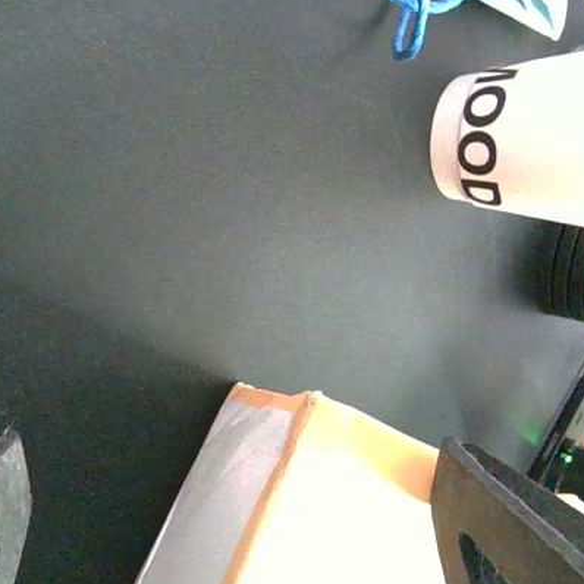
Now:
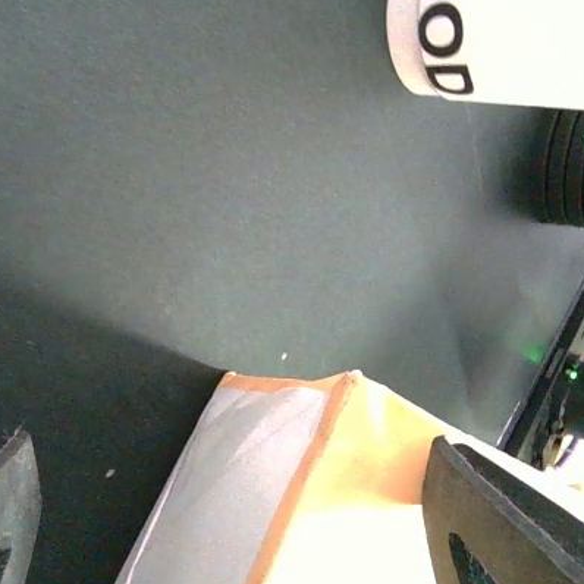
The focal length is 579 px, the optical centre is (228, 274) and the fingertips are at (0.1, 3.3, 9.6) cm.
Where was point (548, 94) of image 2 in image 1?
[566, 211]
